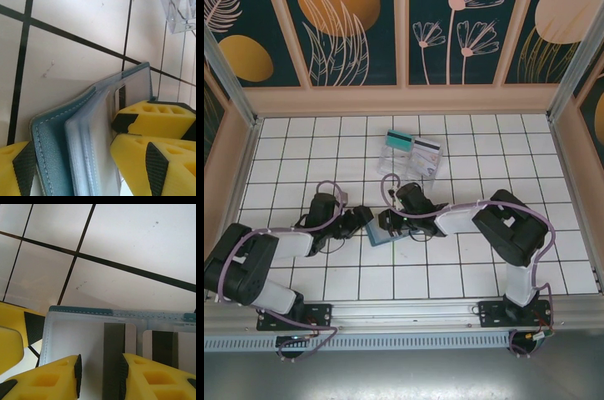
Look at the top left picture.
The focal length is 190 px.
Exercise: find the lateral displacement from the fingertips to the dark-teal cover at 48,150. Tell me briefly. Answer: Estimate: 2.2 cm left.
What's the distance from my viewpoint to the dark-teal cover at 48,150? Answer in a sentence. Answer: It's about 9.8 cm away.
